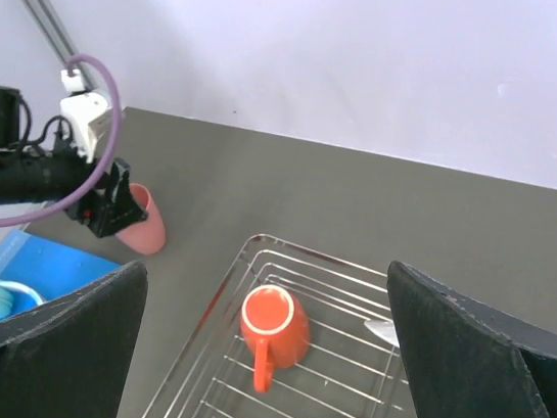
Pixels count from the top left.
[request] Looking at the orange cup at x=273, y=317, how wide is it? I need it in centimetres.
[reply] 7.7 centimetres
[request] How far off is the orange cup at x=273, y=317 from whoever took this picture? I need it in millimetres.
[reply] 435 millimetres
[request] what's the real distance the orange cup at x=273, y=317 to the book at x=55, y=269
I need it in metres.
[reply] 0.413 metres
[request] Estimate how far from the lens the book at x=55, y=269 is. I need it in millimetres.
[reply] 645 millimetres
